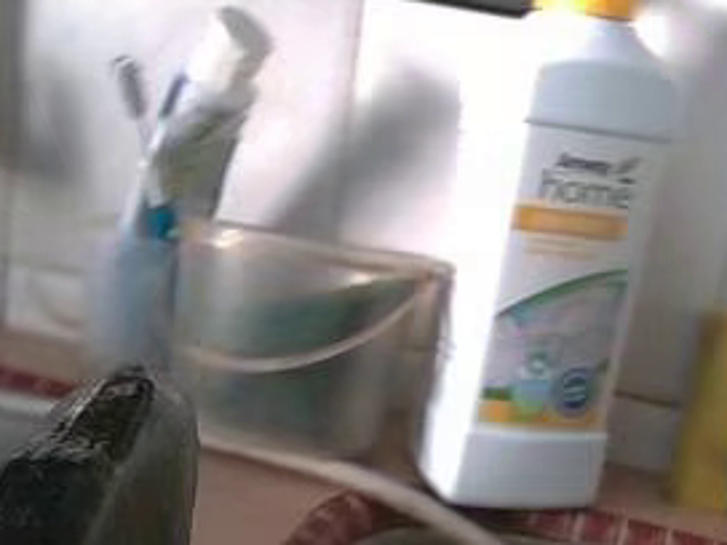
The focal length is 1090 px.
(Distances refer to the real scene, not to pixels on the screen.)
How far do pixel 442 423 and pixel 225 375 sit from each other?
9.2 cm

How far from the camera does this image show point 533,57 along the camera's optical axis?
41.2 centimetres

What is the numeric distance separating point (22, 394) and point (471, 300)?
0.745 feet

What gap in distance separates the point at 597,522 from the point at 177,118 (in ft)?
0.823

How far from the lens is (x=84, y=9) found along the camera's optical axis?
56.8cm

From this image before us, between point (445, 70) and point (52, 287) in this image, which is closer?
point (445, 70)

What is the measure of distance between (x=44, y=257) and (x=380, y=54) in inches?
8.71

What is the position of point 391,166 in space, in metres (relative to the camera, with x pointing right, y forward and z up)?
(0.014, 0.534, 0.051)

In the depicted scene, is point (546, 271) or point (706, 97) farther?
point (706, 97)

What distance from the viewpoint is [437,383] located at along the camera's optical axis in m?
0.450

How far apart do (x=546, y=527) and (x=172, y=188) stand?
0.225m

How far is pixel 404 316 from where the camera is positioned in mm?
449

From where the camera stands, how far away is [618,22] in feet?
1.392

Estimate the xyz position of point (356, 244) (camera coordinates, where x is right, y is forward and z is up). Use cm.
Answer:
(-0.4, 54.4, 1.3)

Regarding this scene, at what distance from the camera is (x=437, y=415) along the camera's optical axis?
448 mm

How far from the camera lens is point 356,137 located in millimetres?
536

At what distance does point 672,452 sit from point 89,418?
445 mm

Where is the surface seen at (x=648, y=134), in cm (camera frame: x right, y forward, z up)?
(10.9, 41.7, 5.2)

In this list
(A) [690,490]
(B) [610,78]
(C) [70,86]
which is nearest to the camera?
(B) [610,78]

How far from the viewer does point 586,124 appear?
16.19 inches

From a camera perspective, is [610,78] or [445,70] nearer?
[610,78]

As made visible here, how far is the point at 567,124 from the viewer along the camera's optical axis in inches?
16.15

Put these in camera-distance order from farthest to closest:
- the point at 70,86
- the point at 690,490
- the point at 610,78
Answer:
the point at 70,86
the point at 690,490
the point at 610,78
